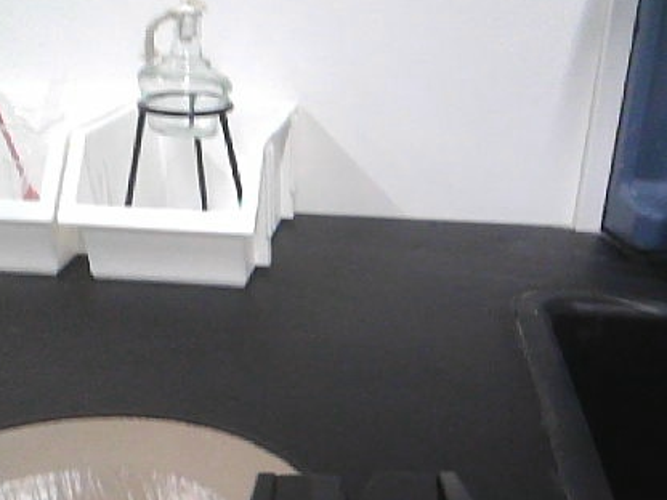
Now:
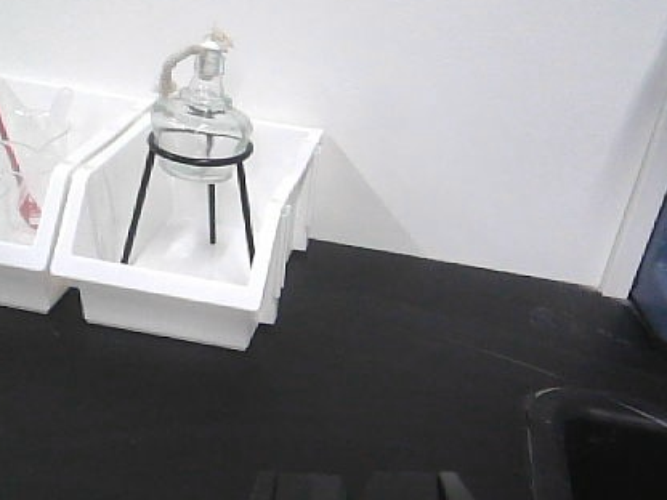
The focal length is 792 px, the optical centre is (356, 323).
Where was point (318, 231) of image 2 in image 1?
[302, 203]
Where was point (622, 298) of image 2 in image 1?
[595, 231]
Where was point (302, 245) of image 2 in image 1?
[289, 214]
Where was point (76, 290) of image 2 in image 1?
[82, 255]
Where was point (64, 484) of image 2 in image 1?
[86, 381]
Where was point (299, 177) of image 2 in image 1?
[278, 128]
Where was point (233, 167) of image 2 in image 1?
[217, 120]
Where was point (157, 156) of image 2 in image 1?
[148, 114]
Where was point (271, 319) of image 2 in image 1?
[267, 261]
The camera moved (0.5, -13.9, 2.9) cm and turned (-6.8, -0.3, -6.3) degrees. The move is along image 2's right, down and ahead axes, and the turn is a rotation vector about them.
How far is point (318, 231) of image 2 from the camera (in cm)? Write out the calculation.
Match in image 1: (302, 203)
Lens distortion: small
Corrected for the turn = (302, 203) rotated by (6.8, 0.3, 6.3) degrees = (324, 100)
Shift in y = 100 - 231 = -131 px
Pixels from centre = 100 - 323 = -223 px
Depth = (focal length × move down - pixels from centre × move ahead) / shift = (792 × (-13.9) - (-223) × 2.9) / (-131) = (-11008.8 - (-646.7)) / (-131) = -10362.1 / (-131) = 79.1 cm
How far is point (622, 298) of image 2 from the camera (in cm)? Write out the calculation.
Match in image 1: (595, 231)
Lens distortion: small
Corrected for the turn = (595, 231) rotated by (6.8, 0.3, 6.3) degrees = (618, 162)
Shift in y = 162 - 298 = -136 px
Pixels from centre = 162 - 323 = -161 px
Depth = (focal length × move down - pixels from centre × move ahead) / shift = (792 × (-13.9) - (-161) × 2.9) / (-136) = (-11008.8 - (-466.9)) / (-136) = -10541.9 / (-136) = 77.5 cm
